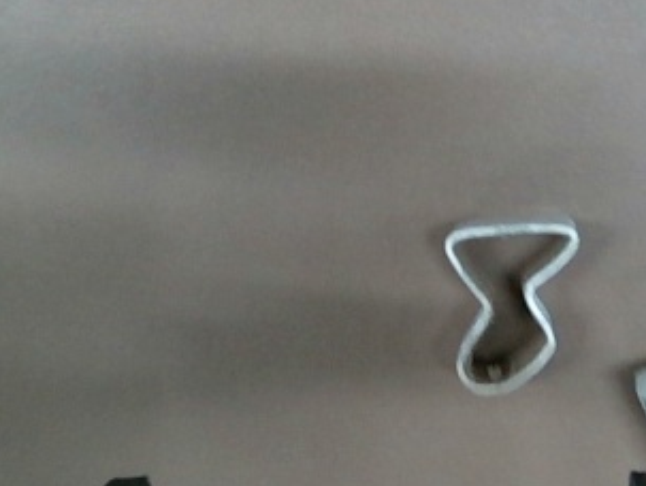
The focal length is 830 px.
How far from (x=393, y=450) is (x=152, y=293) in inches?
3.85

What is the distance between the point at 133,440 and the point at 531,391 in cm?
14.1

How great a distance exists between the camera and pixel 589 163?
0.817ft

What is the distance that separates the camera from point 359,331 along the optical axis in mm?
279

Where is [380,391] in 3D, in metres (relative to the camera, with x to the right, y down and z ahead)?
(0.020, 0.050, 0.281)

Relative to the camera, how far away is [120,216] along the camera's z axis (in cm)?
29.0

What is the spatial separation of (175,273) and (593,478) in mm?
156

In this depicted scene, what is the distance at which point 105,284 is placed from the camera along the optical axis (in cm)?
29.7

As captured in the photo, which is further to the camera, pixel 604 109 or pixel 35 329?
pixel 35 329

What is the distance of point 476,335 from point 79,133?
5.83 inches

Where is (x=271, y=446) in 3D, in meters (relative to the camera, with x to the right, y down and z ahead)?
(-0.017, 0.070, 0.295)

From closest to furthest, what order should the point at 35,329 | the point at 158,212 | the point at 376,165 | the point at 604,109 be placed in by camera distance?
the point at 604,109 < the point at 376,165 < the point at 158,212 < the point at 35,329

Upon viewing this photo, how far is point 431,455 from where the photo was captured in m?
0.281

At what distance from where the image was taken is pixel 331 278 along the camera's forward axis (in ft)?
0.909

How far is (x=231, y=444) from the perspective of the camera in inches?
11.73

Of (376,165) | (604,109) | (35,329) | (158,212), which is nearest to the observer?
(604,109)

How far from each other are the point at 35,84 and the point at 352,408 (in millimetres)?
152

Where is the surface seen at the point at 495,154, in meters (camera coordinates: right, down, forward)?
(0.055, -0.028, 0.256)

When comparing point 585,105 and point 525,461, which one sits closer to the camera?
point 585,105

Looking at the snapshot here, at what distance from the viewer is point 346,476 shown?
290 millimetres

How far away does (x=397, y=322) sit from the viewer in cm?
27.5

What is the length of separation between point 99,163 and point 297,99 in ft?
0.236

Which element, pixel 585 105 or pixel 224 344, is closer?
pixel 585 105
